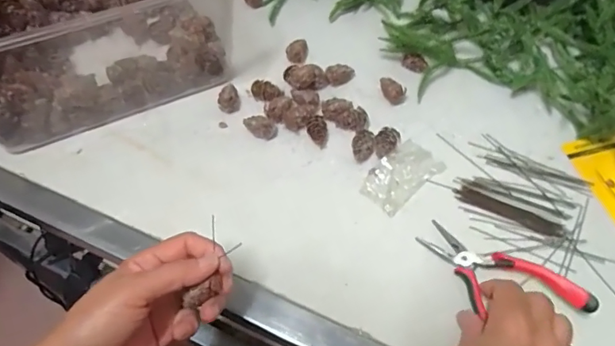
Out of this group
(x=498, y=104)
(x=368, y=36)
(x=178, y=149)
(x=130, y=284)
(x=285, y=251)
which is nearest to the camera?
(x=130, y=284)

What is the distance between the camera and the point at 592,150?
1.658ft

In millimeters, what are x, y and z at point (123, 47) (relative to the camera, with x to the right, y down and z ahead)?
(-235, -161, 583)

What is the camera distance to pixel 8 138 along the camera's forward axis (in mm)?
456

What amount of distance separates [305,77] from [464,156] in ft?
0.639

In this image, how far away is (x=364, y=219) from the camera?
17.91 inches

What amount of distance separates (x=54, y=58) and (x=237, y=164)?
0.797 ft

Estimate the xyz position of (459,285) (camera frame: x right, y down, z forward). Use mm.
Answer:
(135, 99, 412)

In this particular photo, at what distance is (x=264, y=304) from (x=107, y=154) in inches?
9.04

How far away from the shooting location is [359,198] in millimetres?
466

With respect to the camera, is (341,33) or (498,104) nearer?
(498,104)

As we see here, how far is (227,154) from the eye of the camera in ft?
1.627

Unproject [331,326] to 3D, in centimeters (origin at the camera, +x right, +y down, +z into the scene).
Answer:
(2.1, 13.0, 40.0)

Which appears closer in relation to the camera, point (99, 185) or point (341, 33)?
point (99, 185)

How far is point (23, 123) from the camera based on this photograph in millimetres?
452

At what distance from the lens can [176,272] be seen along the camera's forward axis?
318 millimetres

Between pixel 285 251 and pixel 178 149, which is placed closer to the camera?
pixel 285 251

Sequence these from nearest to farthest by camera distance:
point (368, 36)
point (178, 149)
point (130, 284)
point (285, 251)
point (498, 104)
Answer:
point (130, 284), point (285, 251), point (178, 149), point (498, 104), point (368, 36)

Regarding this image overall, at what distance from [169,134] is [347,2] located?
30.9 cm

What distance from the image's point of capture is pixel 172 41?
0.573 meters

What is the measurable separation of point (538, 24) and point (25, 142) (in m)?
0.625

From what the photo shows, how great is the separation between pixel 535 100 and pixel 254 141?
33.9cm

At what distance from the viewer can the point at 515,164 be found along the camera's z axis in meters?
0.495
